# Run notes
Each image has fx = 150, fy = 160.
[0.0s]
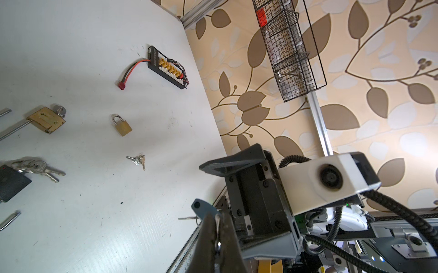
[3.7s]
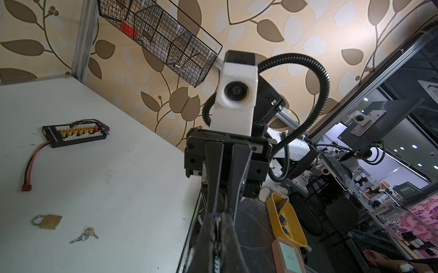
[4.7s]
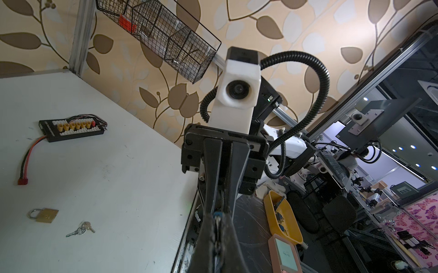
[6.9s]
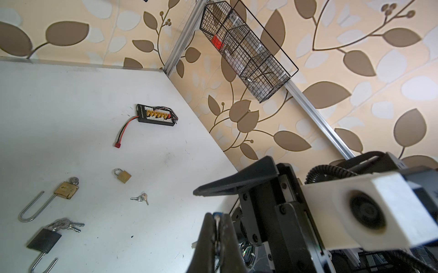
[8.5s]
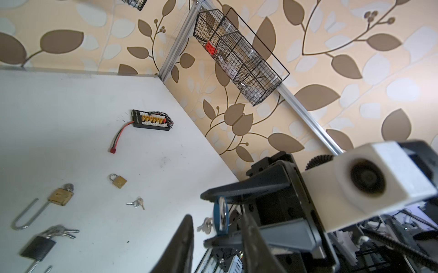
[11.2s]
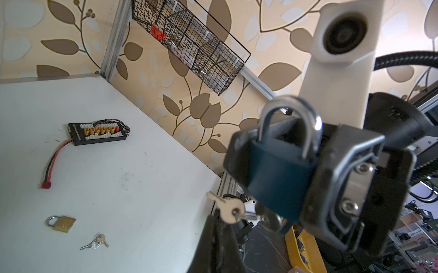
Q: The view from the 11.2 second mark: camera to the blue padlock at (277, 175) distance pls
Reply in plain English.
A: Roughly 0.05 m.
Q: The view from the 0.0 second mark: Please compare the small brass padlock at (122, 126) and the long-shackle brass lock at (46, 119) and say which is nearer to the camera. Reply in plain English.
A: Looks like the long-shackle brass lock.
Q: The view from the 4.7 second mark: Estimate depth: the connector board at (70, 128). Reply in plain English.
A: Close to 0.47 m.
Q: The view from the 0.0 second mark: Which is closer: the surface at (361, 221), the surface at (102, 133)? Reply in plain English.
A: The nearer one is the surface at (102, 133).
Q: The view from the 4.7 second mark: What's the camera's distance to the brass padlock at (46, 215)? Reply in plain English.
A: It's roughly 0.32 m from the lens.
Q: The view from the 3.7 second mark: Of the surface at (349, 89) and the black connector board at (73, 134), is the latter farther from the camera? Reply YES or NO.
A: NO.
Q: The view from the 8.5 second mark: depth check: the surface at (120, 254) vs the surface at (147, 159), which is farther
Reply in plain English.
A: The surface at (147, 159), by depth.
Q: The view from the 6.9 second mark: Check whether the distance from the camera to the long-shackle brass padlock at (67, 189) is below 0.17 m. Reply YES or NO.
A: NO.
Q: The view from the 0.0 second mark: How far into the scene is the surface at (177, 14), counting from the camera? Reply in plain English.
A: It's 0.68 m away.
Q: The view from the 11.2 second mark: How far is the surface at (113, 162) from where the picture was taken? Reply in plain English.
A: 0.46 m from the camera.
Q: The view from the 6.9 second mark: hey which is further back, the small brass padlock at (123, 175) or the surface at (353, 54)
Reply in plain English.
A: Probably the surface at (353, 54).
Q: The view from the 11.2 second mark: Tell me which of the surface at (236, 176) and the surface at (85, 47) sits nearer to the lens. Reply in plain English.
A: The surface at (236, 176) is closest.
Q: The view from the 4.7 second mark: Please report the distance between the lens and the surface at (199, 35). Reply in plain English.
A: 0.58 m from the camera.
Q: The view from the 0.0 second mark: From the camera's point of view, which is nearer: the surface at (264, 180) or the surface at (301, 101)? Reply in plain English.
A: It looks like the surface at (264, 180) is nearer.
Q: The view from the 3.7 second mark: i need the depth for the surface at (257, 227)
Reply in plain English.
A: The camera is 0.68 m from the surface at (257, 227).
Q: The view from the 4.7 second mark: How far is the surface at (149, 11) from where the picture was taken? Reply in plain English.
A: Maybe 0.56 m.
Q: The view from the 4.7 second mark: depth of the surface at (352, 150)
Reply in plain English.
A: Somewhere near 0.55 m.
